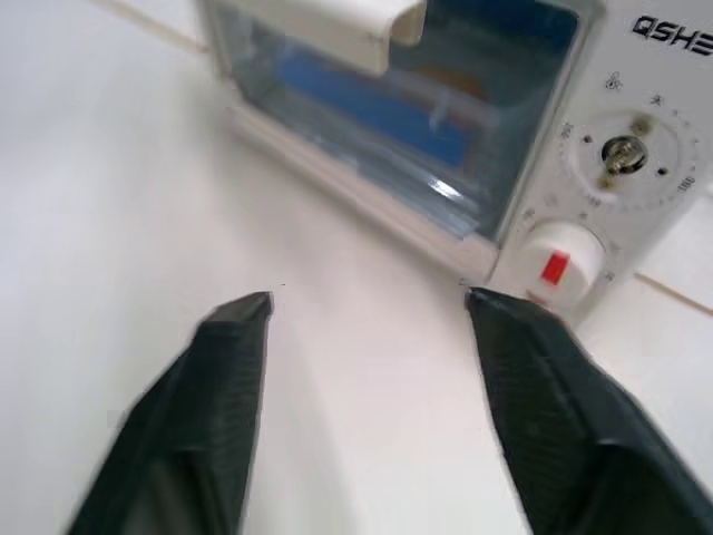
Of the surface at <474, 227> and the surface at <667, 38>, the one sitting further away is the surface at <474, 227>.
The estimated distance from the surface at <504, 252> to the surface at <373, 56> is 12.1 cm.
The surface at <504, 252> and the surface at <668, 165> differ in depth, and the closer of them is the surface at <668, 165>.
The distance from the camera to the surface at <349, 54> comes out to 18.3 cm.
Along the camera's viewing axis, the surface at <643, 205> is 17.3 cm out.
